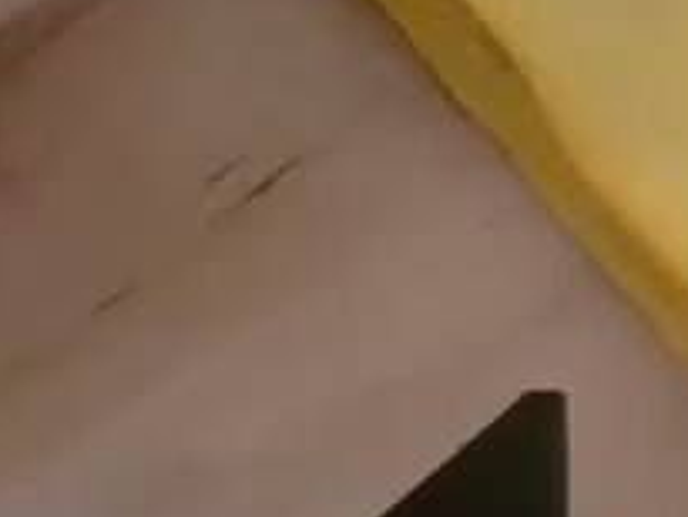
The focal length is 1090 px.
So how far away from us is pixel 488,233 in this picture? Approximately 15.9 centimeters.
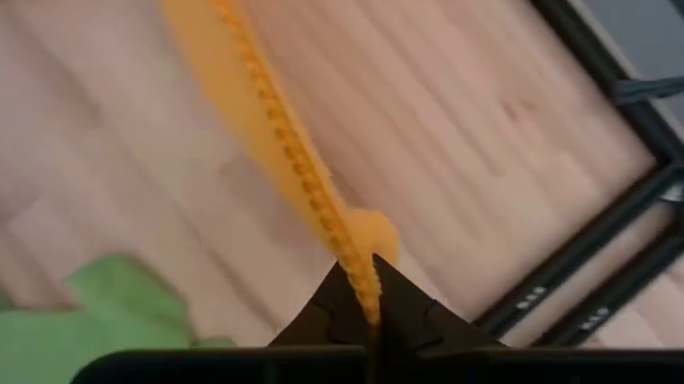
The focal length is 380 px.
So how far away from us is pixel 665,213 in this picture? Approximately 37.6 centimeters.
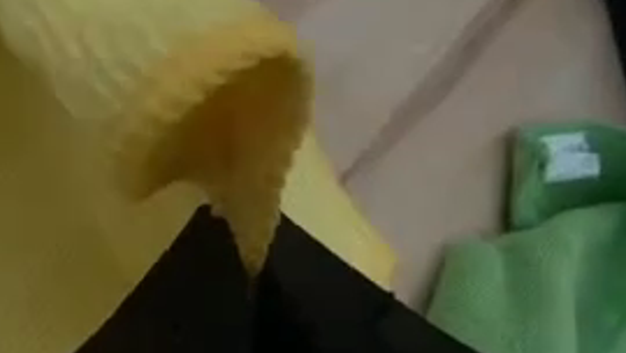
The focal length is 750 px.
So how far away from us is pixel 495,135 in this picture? Approximately 30.7 centimeters.
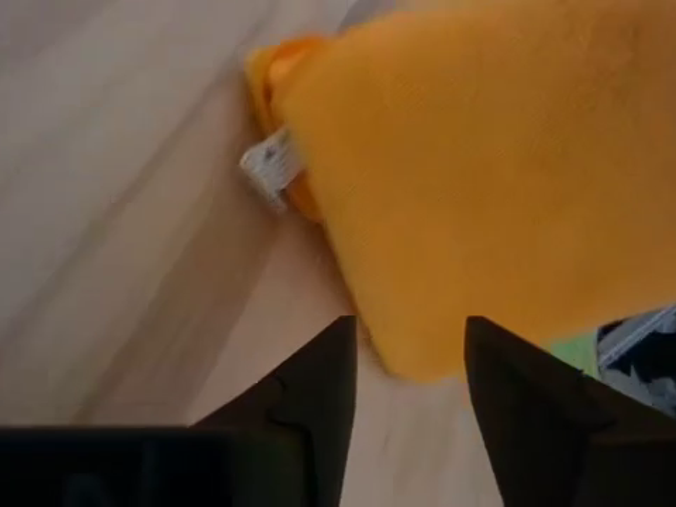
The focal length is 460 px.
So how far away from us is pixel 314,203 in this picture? Approximately 17.0 centimeters.
